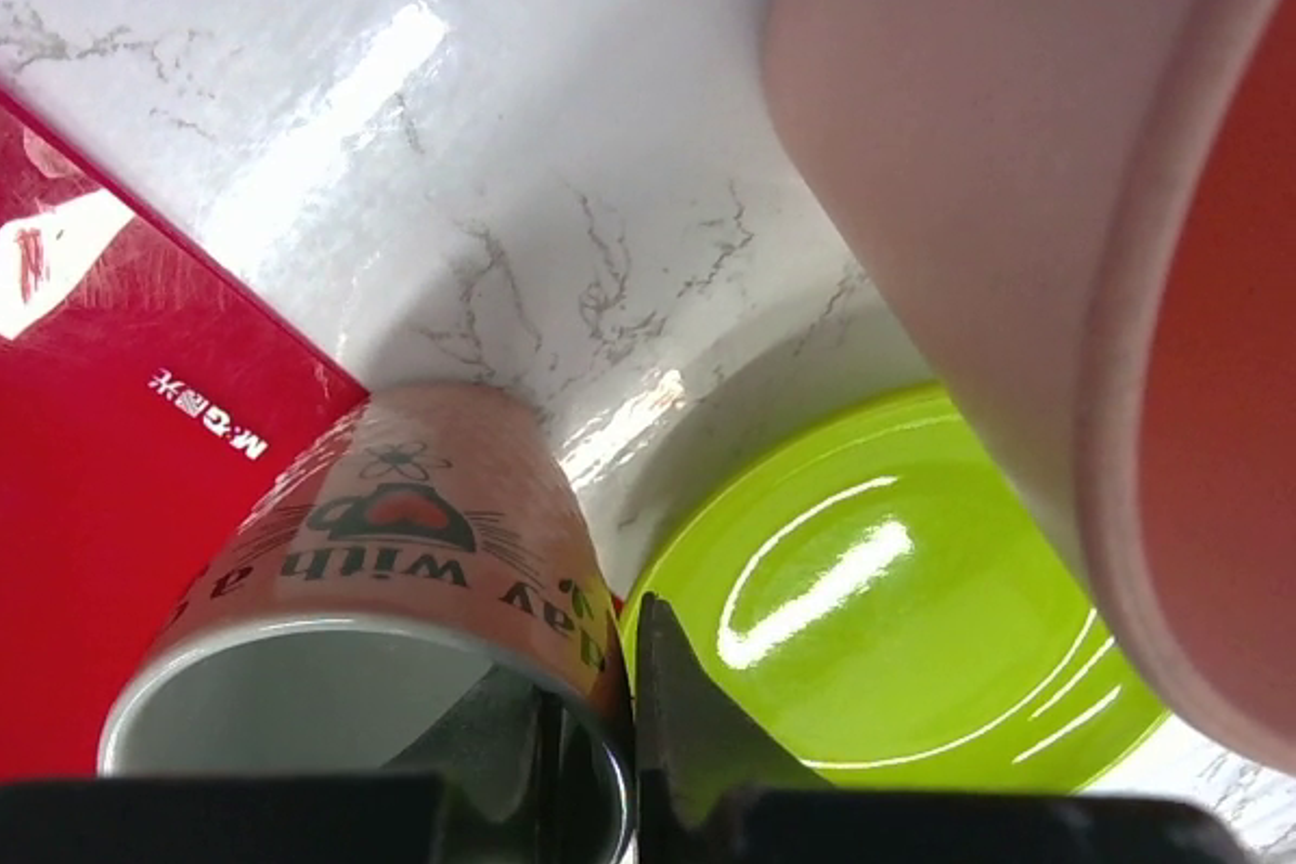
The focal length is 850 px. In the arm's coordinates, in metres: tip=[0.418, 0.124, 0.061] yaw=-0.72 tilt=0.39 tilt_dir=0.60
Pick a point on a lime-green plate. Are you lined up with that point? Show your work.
Lime-green plate: at (870, 590)
Going straight down, the gripper lands at: (585, 490)
Error right in the picture ≈ 0.068 m
Error up in the picture ≈ -0.028 m
Picture right, in the arm's axes = (cos(yaw), sin(yaw)) = (cos(-0.72), sin(-0.72)) = (0.752, -0.659)
Picture up, in the arm's axes = (-sin(yaw), cos(yaw)) = (0.659, 0.752)
Move = error right × picture right + error up × picture up = 0.068 × (0.752, -0.659) + (-0.028) × (0.659, 0.752) = (0.033, -0.066) m
New position = tip + move = (0.418, 0.124) + (0.033, -0.066) = (0.451, 0.058) m
Distance to move = √(0.033² + (-0.066)²) = 0.074 m
Lined up (within 0.02 m)? 0.074 ≥ 0.02, so no
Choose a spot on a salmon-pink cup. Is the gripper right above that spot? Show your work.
Salmon-pink cup: at (417, 564)
Going straight down, the gripper lands at: (585, 490)
Error right in the picture ≈ -0.025 m
Error up in the picture ≈ 0.036 m, ignoring height (the point only appears below the landing spot because of the viewpoint)
Picture right, in the arm's axes = (cos(yaw), sin(yaw)) = (cos(-0.72), sin(-0.72)) = (0.752, -0.659)
Picture up, in the arm's axes = (-sin(yaw), cos(yaw)) = (0.659, 0.752)
Move = error right × picture right + error up × picture up = -0.025 × (0.752, -0.659) + 0.036 × (0.659, 0.752) = (0.005, 0.044) m
New position = tip + move = (0.418, 0.124) + (0.005, 0.044) = (0.423, 0.168) m
Distance to move = √(0.005² + 0.044²) = 0.044 m
Lined up (within 0.02 m)? 0.044 ≥ 0.02, so no
